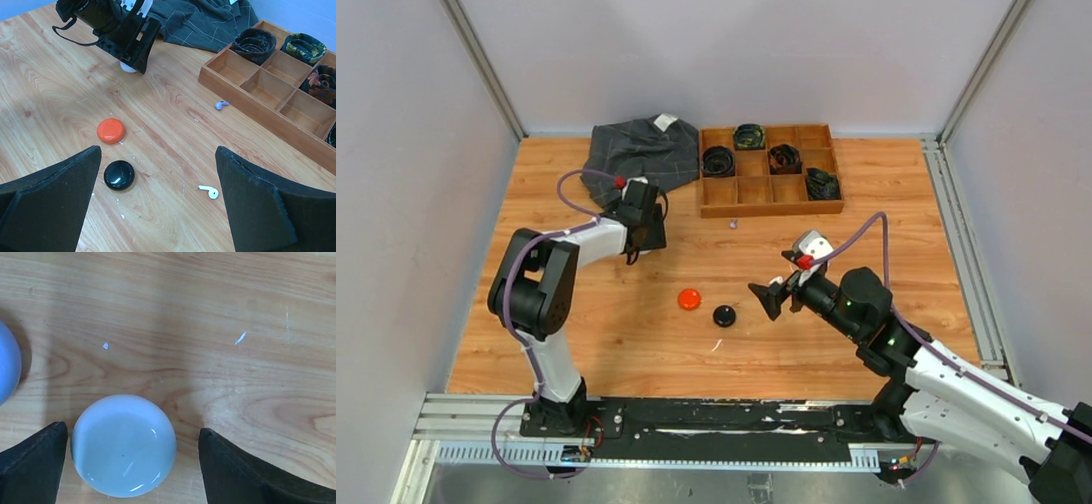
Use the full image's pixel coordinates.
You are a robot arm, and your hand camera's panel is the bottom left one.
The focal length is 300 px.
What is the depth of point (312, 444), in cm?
15.4
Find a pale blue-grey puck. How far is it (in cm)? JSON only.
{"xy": [123, 445], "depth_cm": 13.2}
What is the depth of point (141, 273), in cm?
13.6
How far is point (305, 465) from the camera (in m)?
0.156
